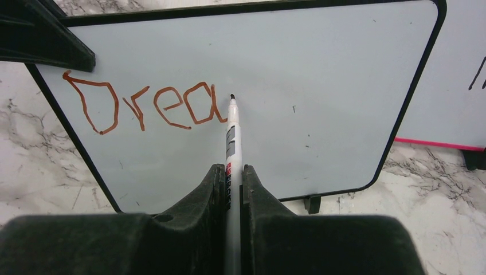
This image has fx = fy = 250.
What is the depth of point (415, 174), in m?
0.337
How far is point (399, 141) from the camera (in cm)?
33.2
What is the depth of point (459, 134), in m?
0.315
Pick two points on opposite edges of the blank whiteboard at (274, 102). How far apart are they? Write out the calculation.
True size ≈ 31.0 cm
Opposite edges: (61, 119), (411, 92)
Size in pixels = √((411 - 61)² + (119 - 92)²) = 351 px
